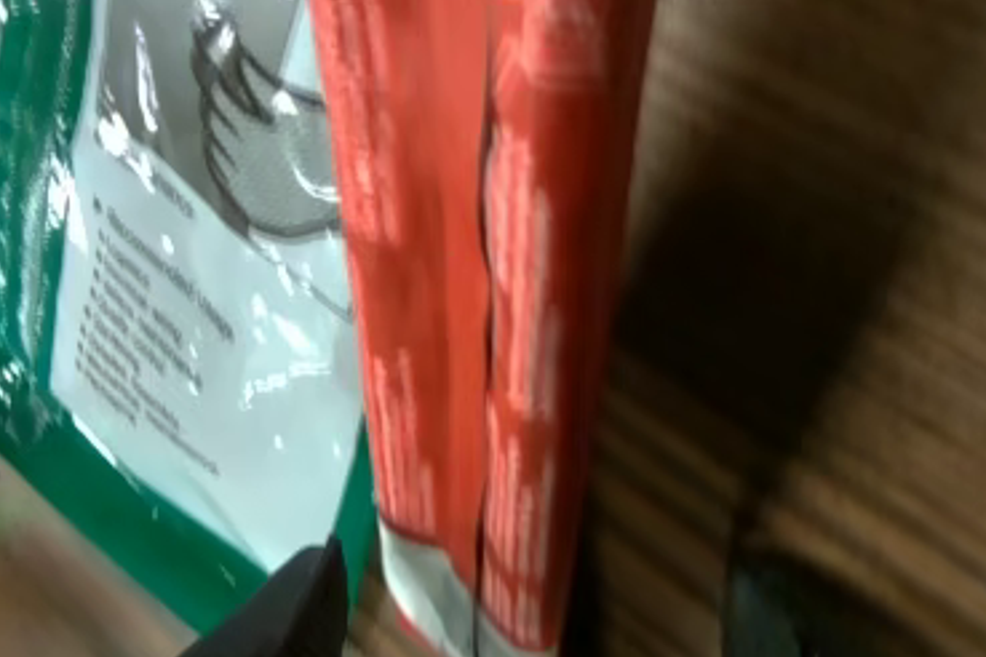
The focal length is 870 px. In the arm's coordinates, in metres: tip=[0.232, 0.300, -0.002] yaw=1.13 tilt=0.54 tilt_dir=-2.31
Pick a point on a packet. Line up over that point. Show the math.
Packet: pixel (73, 134)
Going straight down, the gripper lands at: (534, 588)
Offset right in the image: about -0.076 m
Offset up in the image: about 0.045 m
Image right, in the arm's axes = (cos(yaw), sin(yaw)) = (cos(1.13), sin(1.13)) = (0.427, 0.904)
Image up, in the arm's axes = (-sin(yaw), cos(yaw)) = (-0.904, 0.427)
Move = offset right * image right + offset up * image up = -0.076 * (0.427, 0.904) + 0.045 * (-0.904, 0.427) = (-0.073, -0.049) m
New position = tip + move = (0.232, 0.300) + (-0.073, -0.049) = (0.159, 0.251) m
Length of the move = sqrt((-0.073)^2 + (-0.049)^2) = 0.088 m
Lined up already (within 0.02 m)? 0.088 >= 0.02, so no
